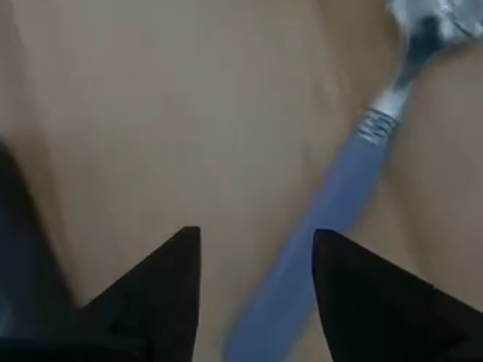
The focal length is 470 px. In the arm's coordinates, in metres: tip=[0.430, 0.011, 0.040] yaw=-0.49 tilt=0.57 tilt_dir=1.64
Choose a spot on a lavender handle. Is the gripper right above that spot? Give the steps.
Lavender handle: pixel (271, 320)
Going straight down, the gripper lands at: (294, 249)
Offset right in the picture: about -0.008 m
Offset up in the picture: about -0.023 m
Picture right, in the arm's axes = (cos(yaw), sin(yaw)) = (cos(-0.49), sin(-0.49)) = (0.882, -0.471)
Picture up, in the arm's axes = (-sin(yaw), cos(yaw)) = (0.471, 0.882)
Move = offset right * picture right + offset up * picture up = -0.008 * (0.882, -0.471) + (-0.023) * (0.471, 0.882) = (-0.018, -0.017) m
Target = tip + move = (0.430, 0.011) + (-0.018, -0.017) = (0.412, -0.006) m
Length of the move = sqrt((-0.018)^2 + (-0.017)^2) = 0.025 m
Lined up (within 0.02 m)? 0.025 >= 0.02, so no
